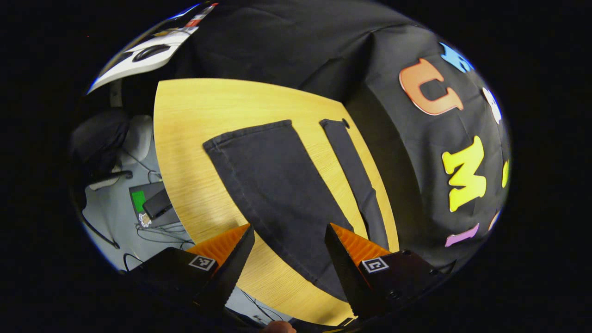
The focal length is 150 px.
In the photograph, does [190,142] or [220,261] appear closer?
[220,261]

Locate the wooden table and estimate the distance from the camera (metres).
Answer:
[194, 120], 0.179 metres

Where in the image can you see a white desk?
(157, 60)

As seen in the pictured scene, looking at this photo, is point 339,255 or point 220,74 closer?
point 339,255

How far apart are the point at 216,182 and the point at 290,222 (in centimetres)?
13.5

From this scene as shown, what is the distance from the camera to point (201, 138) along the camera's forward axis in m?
0.181

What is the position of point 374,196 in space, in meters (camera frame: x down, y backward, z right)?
(0.116, -0.493, 0.298)

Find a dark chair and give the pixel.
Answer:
[99, 138]

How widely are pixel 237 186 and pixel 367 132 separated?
68.4 cm

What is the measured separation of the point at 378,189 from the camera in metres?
0.598

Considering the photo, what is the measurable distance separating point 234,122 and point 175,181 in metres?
0.148

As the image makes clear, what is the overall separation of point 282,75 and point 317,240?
0.817 metres

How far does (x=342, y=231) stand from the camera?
126mm

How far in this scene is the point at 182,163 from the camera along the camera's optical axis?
152 mm

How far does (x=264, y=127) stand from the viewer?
0.268 m

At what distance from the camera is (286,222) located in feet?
0.741

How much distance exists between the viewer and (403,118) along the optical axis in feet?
1.645

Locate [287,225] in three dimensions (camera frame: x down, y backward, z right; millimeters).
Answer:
(103, -225, -12)

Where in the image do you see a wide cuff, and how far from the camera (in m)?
[245, 134], 0.233 m

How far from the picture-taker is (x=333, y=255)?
4.47 inches

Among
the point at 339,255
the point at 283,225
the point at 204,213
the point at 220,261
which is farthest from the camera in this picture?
the point at 283,225
